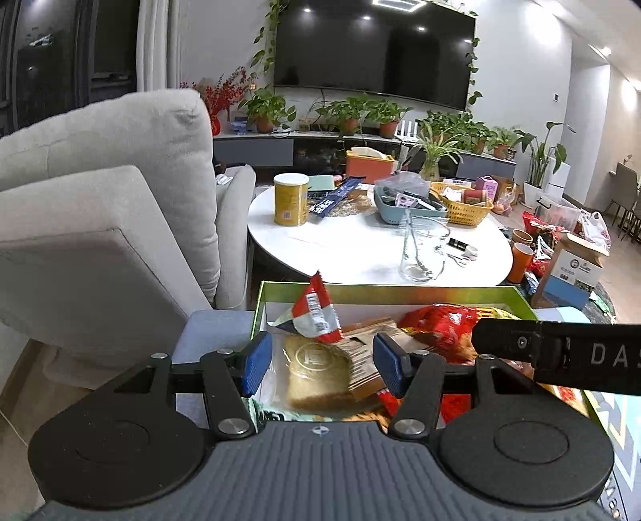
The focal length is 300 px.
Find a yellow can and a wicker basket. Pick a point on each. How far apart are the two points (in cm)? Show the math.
Yellow can: pixel (290, 187), depth ≈ 68.4 cm
Wicker basket: pixel (461, 214), depth ≈ 79.1 cm
Difference across the image ≈ 47.9 cm
Depth difference = 79.1 − 68.4 = 10.7 cm
Straight-line distance = √(difference across the image² + depth difference²) = √(47.9² + 10.7²) = 49.1 cm
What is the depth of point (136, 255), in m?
0.230
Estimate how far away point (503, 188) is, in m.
2.152
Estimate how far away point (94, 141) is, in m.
0.235
